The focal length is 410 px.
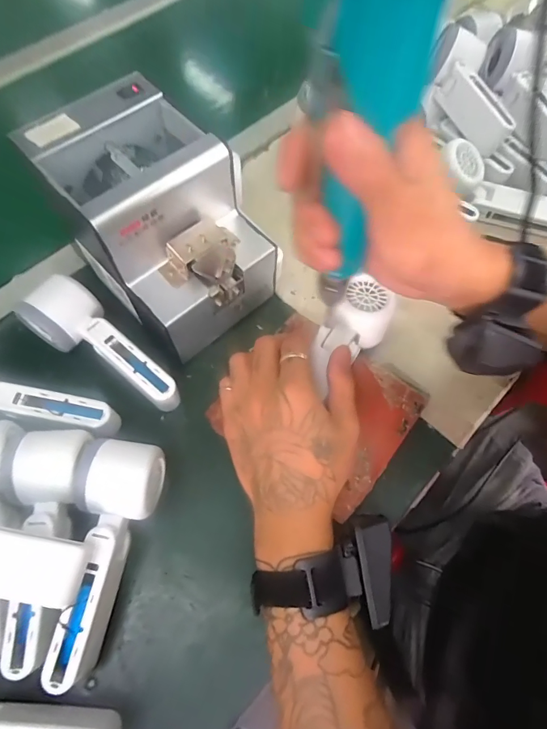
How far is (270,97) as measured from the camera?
95.9 centimetres

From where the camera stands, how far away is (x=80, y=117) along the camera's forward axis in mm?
330

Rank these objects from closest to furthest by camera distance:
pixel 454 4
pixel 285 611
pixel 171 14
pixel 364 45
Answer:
pixel 364 45, pixel 285 611, pixel 454 4, pixel 171 14

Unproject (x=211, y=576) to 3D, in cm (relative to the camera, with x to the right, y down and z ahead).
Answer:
(-5.1, 17.5, 33.6)

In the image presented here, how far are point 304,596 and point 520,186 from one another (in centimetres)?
48.2

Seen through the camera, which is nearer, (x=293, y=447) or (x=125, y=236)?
(x=293, y=447)

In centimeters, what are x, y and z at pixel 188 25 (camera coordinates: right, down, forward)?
(-15.3, -61.2, 76.1)

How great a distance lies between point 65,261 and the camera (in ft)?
1.465

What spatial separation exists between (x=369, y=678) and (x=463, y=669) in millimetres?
169

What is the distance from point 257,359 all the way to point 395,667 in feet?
1.107

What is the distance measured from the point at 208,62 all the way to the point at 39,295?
73.9 cm

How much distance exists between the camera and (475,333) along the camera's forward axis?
258mm

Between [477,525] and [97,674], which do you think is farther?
[477,525]

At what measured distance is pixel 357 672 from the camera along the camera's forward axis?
0.244 metres

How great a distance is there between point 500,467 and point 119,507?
0.433 meters

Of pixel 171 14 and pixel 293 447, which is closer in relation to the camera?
pixel 293 447

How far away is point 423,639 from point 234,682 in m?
0.201

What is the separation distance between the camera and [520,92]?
0.446 meters

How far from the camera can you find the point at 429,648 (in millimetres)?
388

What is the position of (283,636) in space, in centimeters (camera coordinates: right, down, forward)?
(0.6, 16.9, 25.1)

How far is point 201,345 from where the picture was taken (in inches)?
15.83

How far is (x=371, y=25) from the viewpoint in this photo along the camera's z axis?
15.7 cm

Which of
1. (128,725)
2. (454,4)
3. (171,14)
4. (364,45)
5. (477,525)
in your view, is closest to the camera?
(364,45)
